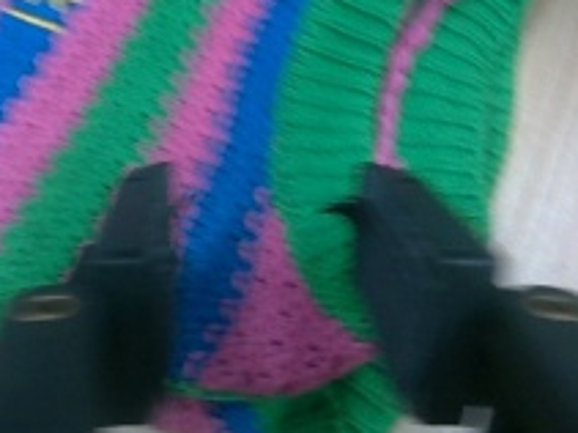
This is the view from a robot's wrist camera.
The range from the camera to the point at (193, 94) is 5.4 in.
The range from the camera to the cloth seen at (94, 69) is 5.2 in.
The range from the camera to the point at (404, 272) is 3.2 in.
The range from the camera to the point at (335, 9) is 5.7 in.
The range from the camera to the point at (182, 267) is 4.7 in.
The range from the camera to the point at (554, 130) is 5.8 in.
